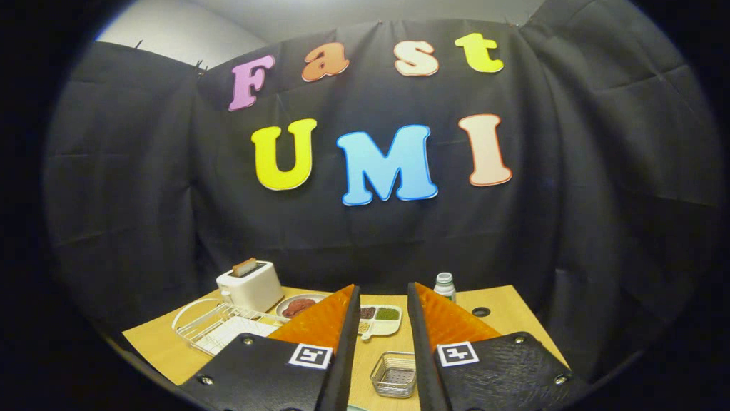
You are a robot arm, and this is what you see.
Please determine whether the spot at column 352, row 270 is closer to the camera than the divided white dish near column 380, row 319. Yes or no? No
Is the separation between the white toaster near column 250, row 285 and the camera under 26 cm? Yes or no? No
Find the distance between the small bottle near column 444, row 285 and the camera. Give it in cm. ~48.0 cm
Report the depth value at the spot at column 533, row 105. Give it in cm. ~64.6 cm
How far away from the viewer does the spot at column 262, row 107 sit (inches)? ~34.1 in
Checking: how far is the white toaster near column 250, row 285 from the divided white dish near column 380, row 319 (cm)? ~39.9 cm
